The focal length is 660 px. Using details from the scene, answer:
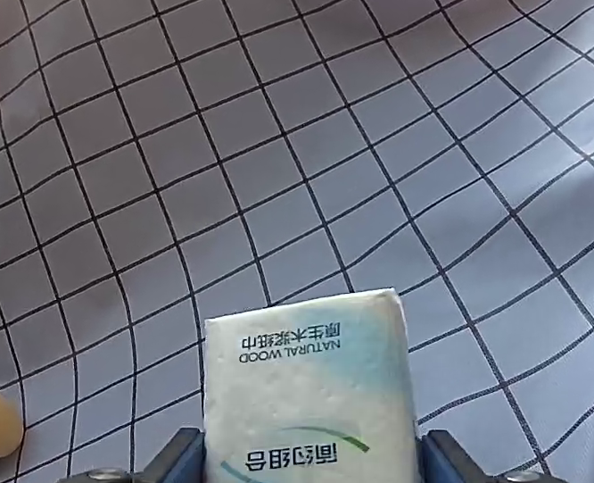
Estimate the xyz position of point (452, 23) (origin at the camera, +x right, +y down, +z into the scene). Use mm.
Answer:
(92, -131, 377)

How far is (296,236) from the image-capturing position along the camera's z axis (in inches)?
13.52

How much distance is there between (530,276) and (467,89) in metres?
0.134

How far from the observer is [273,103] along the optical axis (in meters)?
0.382

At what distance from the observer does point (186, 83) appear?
384 millimetres

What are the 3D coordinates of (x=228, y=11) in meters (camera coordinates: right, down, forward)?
(-0.042, -0.140, 0.388)

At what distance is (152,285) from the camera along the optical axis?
364 mm

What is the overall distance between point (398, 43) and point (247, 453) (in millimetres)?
314

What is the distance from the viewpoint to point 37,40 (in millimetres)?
382

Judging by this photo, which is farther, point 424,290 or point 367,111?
point 367,111

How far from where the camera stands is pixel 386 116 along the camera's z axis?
1.190 feet

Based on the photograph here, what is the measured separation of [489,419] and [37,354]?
264 mm

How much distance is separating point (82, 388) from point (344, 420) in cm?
25.7

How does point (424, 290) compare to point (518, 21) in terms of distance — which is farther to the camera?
point (518, 21)

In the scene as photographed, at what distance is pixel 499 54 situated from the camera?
13.68 inches

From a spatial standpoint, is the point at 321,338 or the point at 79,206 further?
the point at 79,206

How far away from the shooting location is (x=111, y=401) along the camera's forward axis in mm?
324

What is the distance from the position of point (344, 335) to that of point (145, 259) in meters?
0.256

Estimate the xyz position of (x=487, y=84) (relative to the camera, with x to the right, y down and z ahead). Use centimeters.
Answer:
(10.0, -8.4, 33.7)

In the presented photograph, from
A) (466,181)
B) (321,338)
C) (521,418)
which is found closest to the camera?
(321,338)

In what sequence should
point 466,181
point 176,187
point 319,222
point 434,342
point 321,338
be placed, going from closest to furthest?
point 321,338 → point 434,342 → point 466,181 → point 319,222 → point 176,187

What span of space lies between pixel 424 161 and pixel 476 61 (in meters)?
0.075

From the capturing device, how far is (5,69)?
389mm
